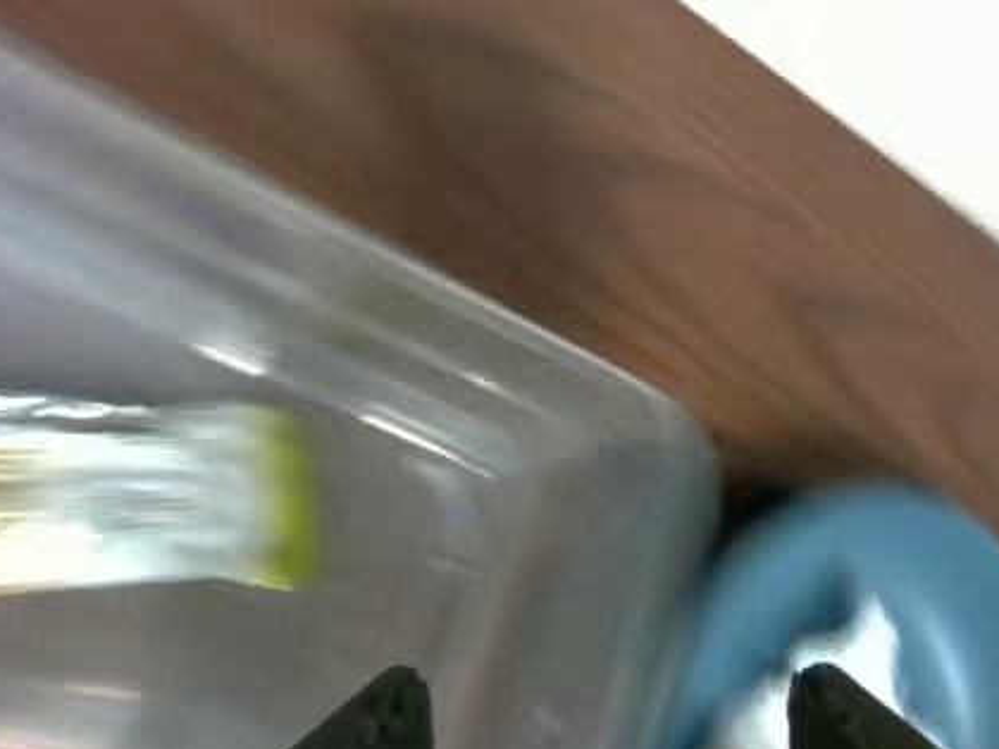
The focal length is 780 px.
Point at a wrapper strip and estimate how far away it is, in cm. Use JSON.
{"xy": [75, 487], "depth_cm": 19.9}
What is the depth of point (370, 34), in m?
0.26
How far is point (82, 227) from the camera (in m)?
0.21
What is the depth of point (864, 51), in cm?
32.3
